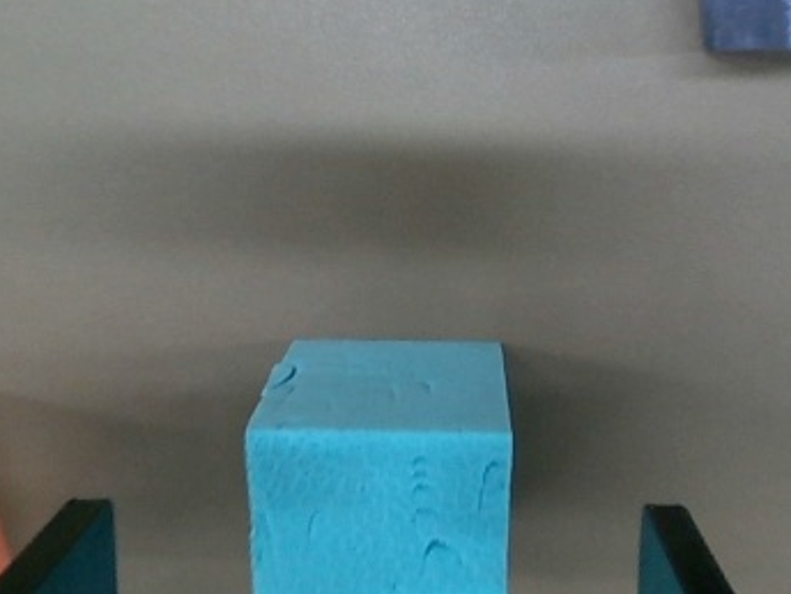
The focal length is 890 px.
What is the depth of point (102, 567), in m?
0.145
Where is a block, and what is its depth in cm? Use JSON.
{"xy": [375, 440], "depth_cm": 19.4}
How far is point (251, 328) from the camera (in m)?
0.252
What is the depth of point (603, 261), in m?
0.250
